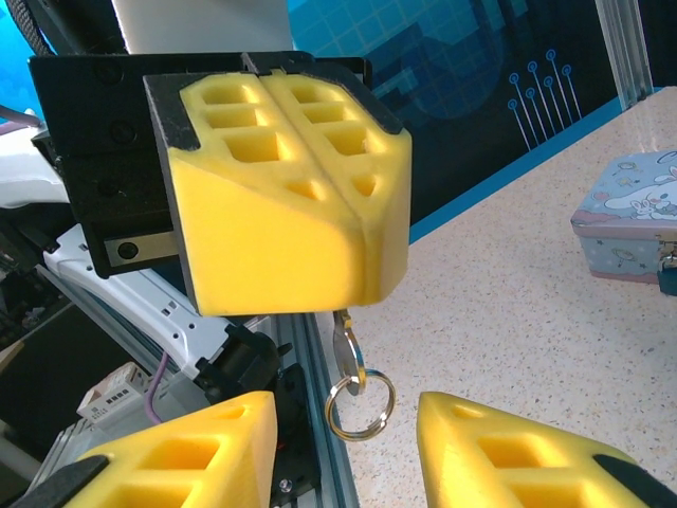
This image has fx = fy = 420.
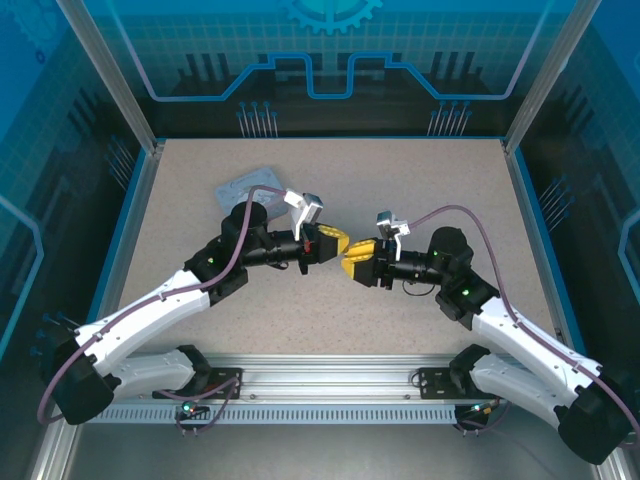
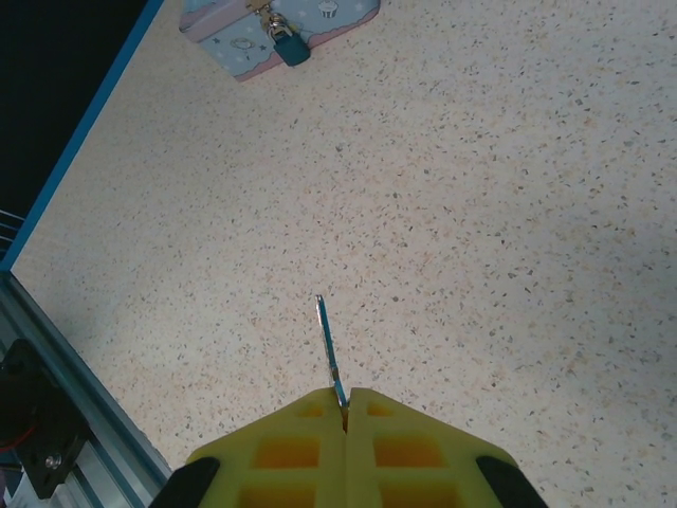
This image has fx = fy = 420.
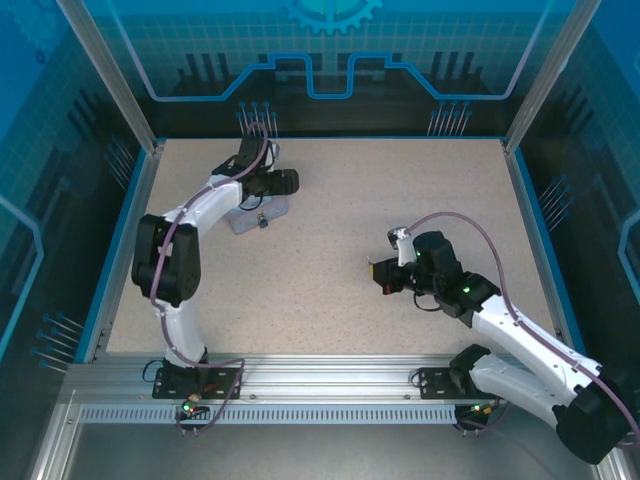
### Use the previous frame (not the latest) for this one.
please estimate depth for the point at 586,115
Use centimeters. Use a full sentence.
Judging by eye, the point at 586,115 is 24.1 centimeters from the camera.

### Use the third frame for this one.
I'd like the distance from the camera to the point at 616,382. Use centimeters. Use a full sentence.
From the lens, the point at 616,382 is about 19.3 centimeters away.

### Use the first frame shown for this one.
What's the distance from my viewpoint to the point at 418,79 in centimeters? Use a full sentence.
The estimated depth of the point at 418,79 from the camera is 69.5 centimeters.

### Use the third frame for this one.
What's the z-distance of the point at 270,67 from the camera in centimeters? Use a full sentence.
Relative to the camera, the point at 270,67 sits at a depth of 41.6 centimeters.

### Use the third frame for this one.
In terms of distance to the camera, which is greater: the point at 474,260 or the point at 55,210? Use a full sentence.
Between the point at 474,260 and the point at 55,210, the more distant from the lens is the point at 55,210.

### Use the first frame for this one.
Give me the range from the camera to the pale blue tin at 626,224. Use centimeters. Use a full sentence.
Relative to the camera, the pale blue tin at 626,224 sits at a depth of 38.3 centimeters.

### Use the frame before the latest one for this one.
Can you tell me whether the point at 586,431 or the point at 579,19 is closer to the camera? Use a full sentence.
Of the two, the point at 586,431 and the point at 579,19, the one nearest the camera is the point at 586,431.

